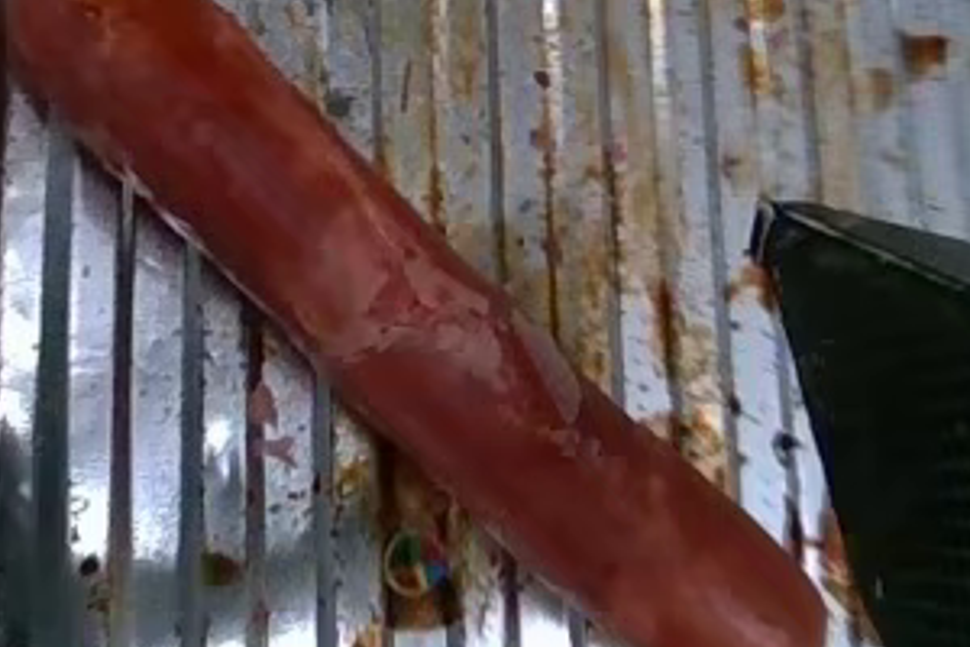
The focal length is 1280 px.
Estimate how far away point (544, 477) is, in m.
0.12
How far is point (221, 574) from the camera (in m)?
0.12
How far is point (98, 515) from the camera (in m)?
0.12
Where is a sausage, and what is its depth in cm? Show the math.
Location: (396, 312)
Edge pixels: (344, 402), (473, 270)
Span in pixels = √((473 - 344)² + (402 - 270)²) = 185 px
Physical span ≈ 1.7 cm
Depth = focal length × physical span / span in pixels = 1280 × 1.7 / 185 = 11.8 cm
